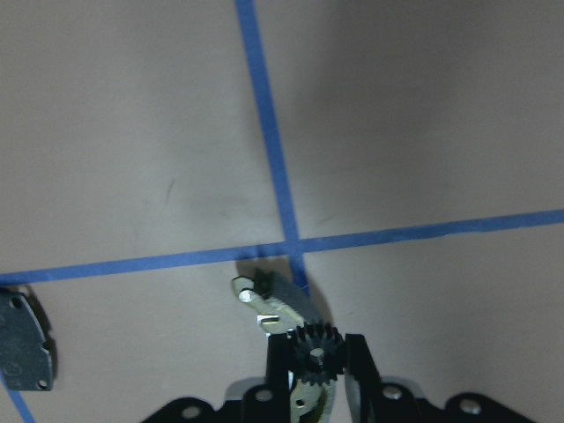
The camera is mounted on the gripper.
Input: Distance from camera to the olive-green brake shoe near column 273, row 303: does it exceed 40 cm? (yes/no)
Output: No.
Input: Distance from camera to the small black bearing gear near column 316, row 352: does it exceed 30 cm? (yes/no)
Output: No.
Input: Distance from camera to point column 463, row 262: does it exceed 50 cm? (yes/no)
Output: No.
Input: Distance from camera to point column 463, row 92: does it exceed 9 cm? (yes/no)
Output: Yes.
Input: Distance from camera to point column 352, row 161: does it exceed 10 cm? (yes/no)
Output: Yes.
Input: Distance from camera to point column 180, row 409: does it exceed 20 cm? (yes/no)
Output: No.
